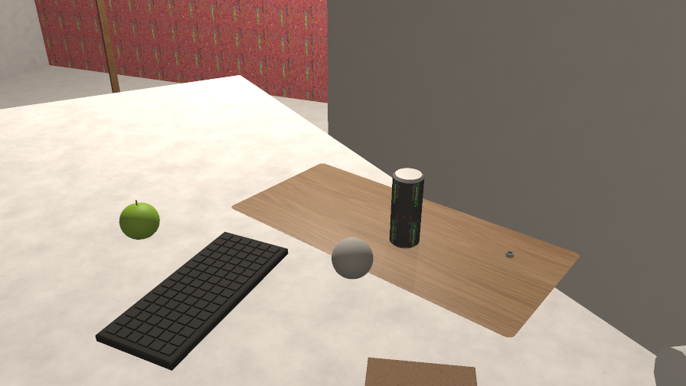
Need depth of the ball @ <352, 258> from the camera.
34.9 in

How far is the ball @ <352, 258> located from the keyboard @ <192, 300>?
9.7 in

depth of the can @ <406, 207>
38.0 in

Say how far the spot at pixel <295, 194> is from the spot at pixel <261, 266>.
11.2 in

